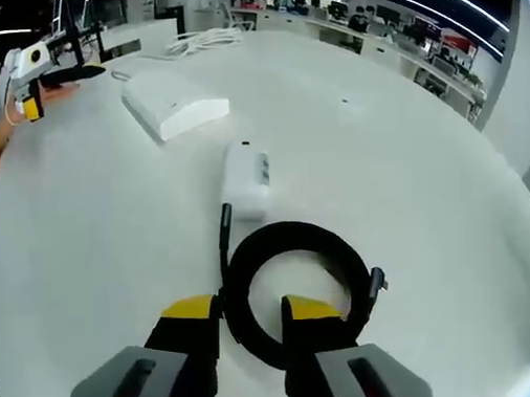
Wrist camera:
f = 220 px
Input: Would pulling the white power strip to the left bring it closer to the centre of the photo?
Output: No.
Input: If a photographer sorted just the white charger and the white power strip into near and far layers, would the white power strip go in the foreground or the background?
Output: The background.
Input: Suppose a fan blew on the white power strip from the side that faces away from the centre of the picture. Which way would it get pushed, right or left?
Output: Right.
